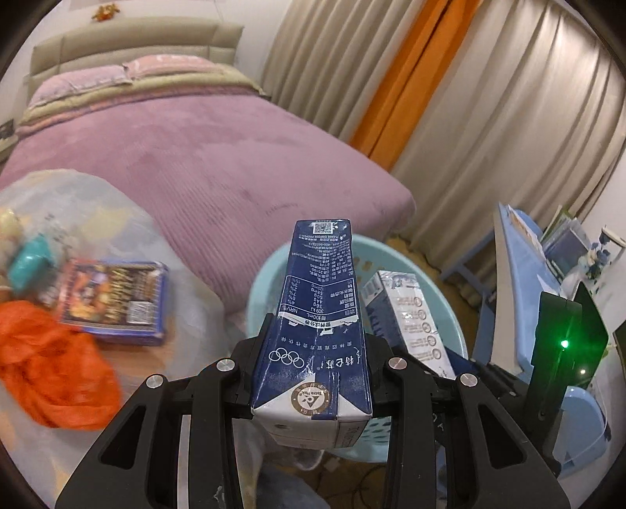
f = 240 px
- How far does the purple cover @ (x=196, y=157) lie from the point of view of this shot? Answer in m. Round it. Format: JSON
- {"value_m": 0.63}
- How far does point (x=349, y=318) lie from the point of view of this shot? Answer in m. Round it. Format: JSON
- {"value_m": 0.09}
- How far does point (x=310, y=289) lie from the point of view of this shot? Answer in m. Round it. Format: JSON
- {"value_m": 0.10}
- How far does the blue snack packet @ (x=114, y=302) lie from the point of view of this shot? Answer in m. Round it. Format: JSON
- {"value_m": 0.12}
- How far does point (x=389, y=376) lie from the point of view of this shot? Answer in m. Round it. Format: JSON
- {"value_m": 0.07}
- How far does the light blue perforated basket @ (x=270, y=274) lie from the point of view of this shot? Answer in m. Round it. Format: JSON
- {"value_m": 0.22}
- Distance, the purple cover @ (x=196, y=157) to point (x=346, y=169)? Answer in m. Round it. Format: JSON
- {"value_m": 0.59}
